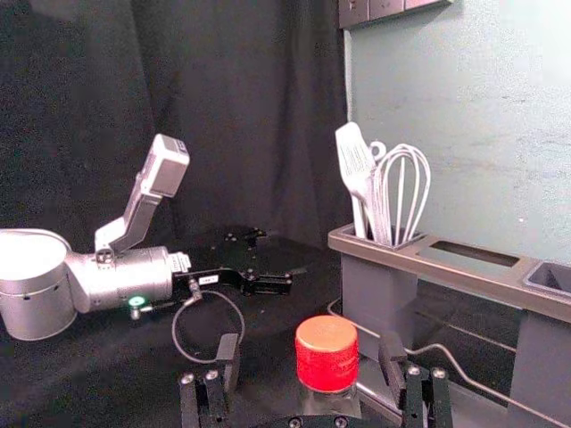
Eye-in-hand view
Q: gripper aperture needed for the red cap in millimetres?
A: Just about 29 mm.
Q: So how far away from us is the red cap in this picture in millimetres?
A: It's about 154 mm away.
